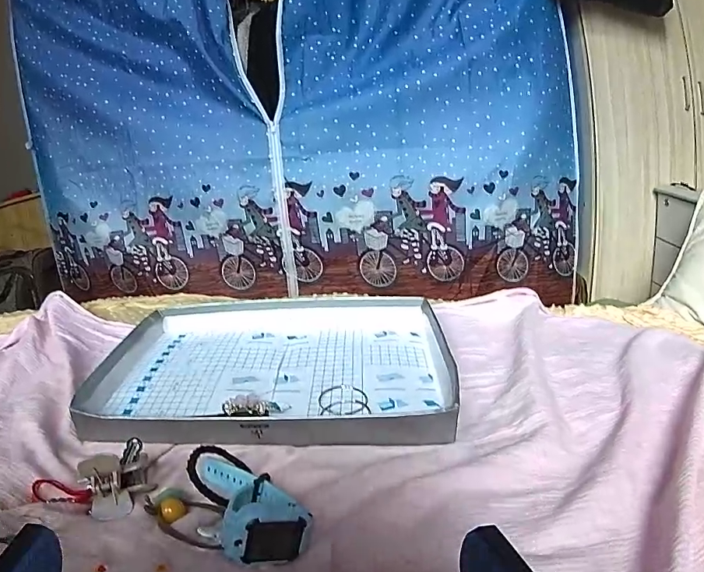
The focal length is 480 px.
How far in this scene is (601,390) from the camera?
1.337ft

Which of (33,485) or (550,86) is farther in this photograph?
(550,86)

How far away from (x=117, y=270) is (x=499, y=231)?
1.049 m

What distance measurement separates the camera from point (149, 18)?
3.478 ft

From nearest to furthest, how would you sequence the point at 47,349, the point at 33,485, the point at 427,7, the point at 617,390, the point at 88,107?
the point at 33,485
the point at 617,390
the point at 47,349
the point at 427,7
the point at 88,107

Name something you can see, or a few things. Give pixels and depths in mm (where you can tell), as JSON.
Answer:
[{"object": "blue watch", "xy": [258, 520], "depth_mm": 240}, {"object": "beaded hair tie", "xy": [172, 509]}, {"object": "flower hairpin", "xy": [250, 406]}, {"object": "red cord", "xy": [59, 491]}, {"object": "silver hair clip", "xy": [117, 470], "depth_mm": 292}]

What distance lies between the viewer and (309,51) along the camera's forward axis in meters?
1.112

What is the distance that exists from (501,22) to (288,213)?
2.449ft

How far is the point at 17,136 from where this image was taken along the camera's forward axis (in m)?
2.284

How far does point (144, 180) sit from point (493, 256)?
0.930 m

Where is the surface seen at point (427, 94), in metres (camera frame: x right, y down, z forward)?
(0.193, -0.464, 1.084)

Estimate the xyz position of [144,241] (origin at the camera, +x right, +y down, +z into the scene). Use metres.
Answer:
(-0.566, -0.140, 1.246)

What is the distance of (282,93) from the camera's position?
1143 mm

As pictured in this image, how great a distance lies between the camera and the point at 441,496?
0.296 m

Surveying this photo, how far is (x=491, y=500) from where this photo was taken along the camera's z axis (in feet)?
0.953

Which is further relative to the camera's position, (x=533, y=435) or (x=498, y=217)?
(x=498, y=217)

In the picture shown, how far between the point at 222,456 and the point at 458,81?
103.2 cm

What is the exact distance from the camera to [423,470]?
12.88 inches
